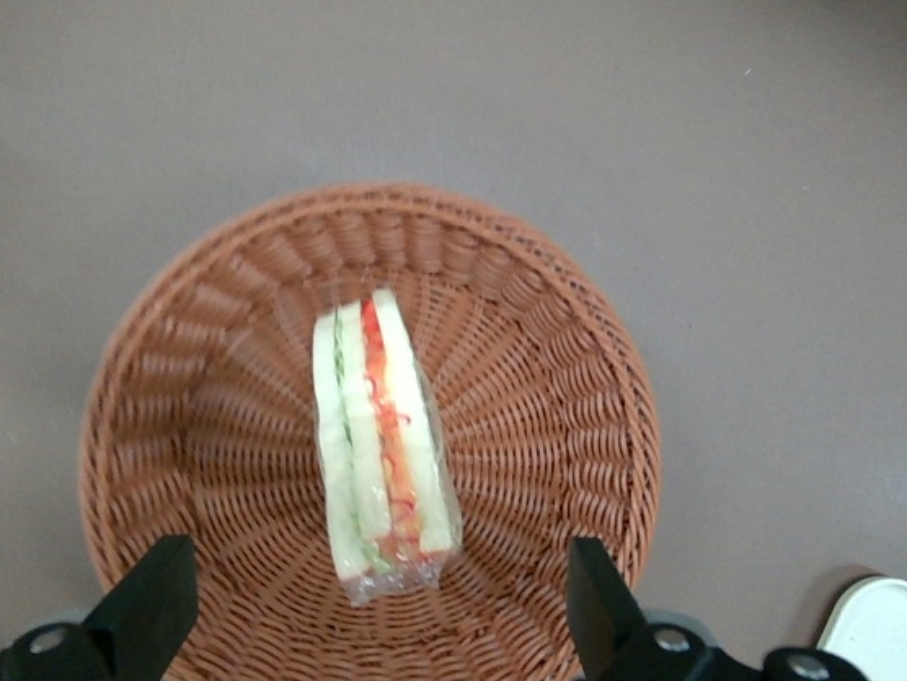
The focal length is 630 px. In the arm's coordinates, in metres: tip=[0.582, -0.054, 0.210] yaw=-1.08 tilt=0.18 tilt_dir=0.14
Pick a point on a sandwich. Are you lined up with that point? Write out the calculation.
Sandwich: at (380, 435)
Spot straight below the gripper: (387, 476)
Gap right in the image ≈ -0.003 m
Gap up in the image ≈ 0.015 m
Image right, in the arm's axes = (cos(yaw), sin(yaw)) = (cos(-1.08), sin(-1.08)) = (0.471, -0.882)
Image up, in the arm's axes = (-sin(yaw), cos(yaw)) = (0.882, 0.471)
Move = gap right × image right + gap up × image up = -0.003 × (0.471, -0.882) + 0.015 × (0.882, 0.471) = (0.012, 0.010) m
Goal = tip + move = (0.582, -0.054) + (0.012, 0.010) = (0.594, -0.044) m
Distance to move = √(0.012² + 0.010²) = 0.016 m
Lined up (within 0.02 m)? 0.016 < 0.02, so yes
